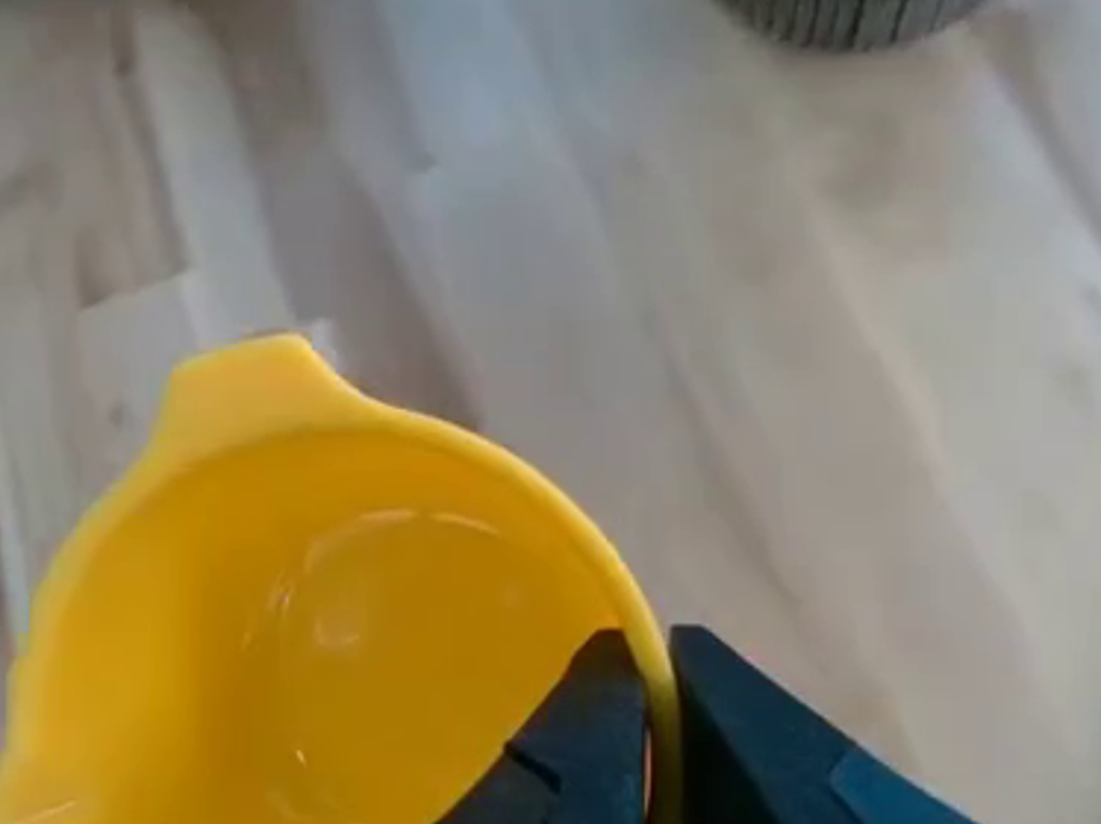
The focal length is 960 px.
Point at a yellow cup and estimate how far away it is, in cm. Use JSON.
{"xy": [328, 592], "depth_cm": 12.7}
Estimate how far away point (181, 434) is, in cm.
10.2
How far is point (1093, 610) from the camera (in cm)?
29.5
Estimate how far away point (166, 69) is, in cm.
39.6
